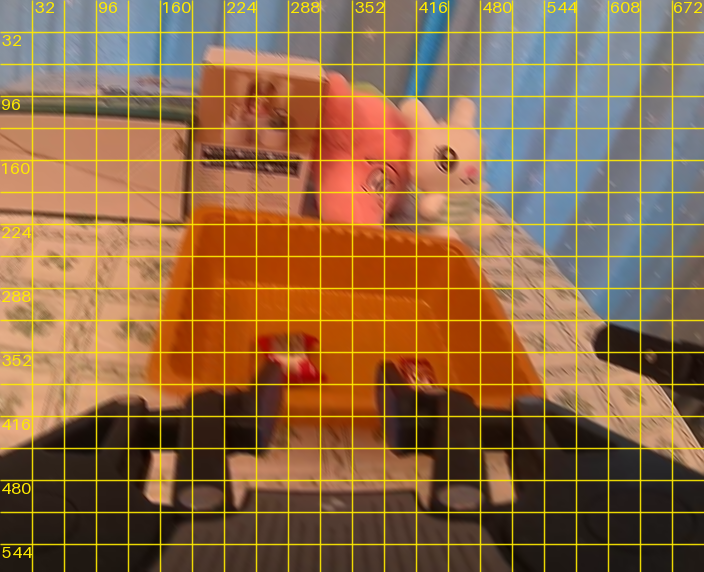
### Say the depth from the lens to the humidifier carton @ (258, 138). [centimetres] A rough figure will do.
45 cm

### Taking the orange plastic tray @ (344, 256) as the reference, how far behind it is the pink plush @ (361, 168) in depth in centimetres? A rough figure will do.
8 cm

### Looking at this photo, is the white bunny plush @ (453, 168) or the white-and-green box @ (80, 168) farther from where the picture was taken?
the white bunny plush

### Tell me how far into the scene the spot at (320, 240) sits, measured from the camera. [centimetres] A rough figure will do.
42 cm

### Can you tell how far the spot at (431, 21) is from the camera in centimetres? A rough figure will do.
59 cm

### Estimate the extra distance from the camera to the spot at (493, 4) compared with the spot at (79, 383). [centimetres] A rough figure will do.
28 cm

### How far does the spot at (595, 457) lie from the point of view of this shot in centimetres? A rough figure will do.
7 cm

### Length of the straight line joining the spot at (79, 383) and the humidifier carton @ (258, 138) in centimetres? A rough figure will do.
31 cm

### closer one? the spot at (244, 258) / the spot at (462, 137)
the spot at (244, 258)

